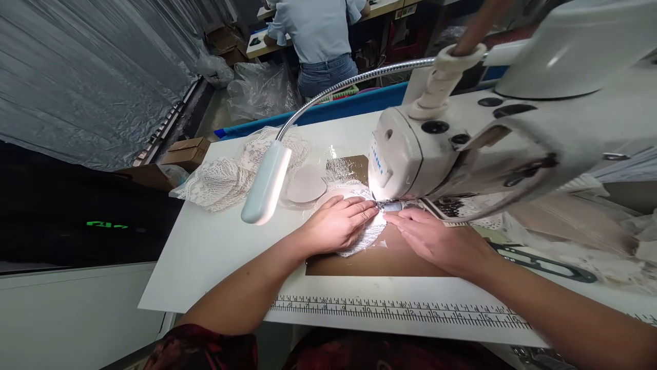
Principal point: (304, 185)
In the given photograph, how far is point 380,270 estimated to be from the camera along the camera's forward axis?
228 mm

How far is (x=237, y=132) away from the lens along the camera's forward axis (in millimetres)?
563

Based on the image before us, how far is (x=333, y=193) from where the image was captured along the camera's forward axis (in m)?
0.31

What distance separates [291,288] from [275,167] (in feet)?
0.86

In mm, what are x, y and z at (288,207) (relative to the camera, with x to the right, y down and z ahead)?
(-32, 58, 318)

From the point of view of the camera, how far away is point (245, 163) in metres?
0.36

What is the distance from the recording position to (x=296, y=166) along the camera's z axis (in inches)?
14.31

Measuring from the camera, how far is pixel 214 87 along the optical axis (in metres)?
2.38

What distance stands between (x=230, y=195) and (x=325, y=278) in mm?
277

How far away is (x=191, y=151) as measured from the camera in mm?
1512

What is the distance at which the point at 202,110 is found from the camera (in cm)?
216.2

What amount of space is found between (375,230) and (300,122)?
39.8 cm

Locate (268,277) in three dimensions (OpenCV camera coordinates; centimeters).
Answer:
(-4.9, 16.2, 21.3)

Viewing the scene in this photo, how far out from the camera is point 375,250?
24.7 cm

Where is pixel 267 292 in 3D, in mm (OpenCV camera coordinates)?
(-50, 193, 217)
